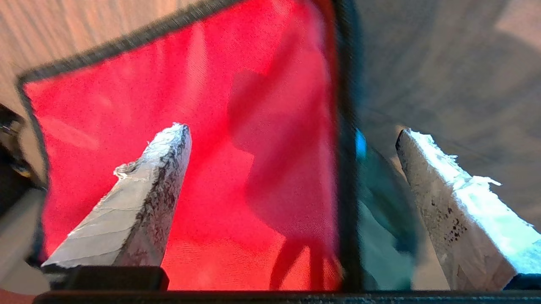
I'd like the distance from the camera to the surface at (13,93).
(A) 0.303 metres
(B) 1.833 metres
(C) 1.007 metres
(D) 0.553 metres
A
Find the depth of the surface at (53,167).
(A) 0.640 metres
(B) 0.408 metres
B
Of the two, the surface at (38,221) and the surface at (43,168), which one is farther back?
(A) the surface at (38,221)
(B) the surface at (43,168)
A
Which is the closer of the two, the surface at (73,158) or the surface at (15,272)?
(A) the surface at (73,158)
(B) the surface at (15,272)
A
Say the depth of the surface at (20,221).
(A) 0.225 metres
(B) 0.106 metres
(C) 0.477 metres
C
